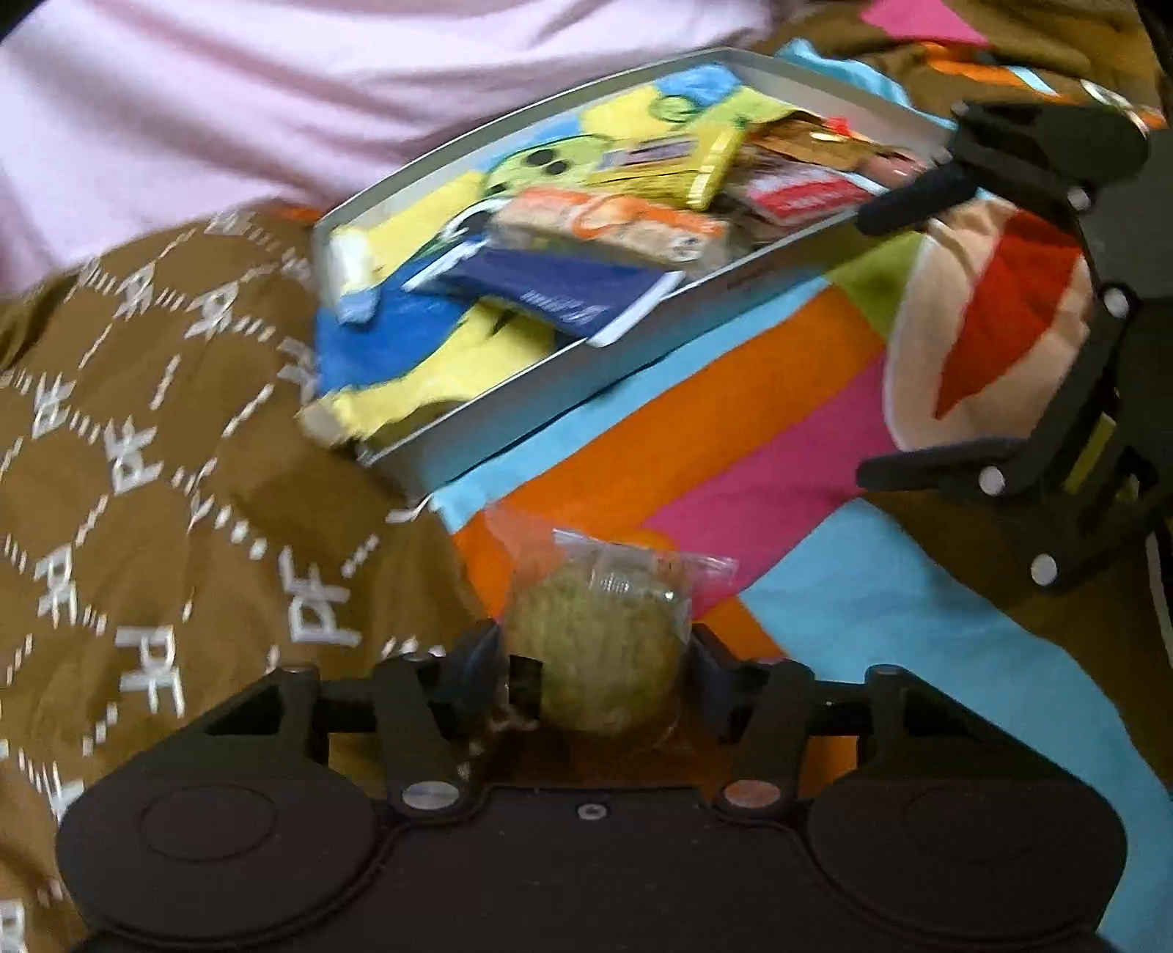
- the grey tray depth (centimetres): 20.7
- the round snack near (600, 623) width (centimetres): 4.4
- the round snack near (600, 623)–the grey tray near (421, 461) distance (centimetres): 11.5
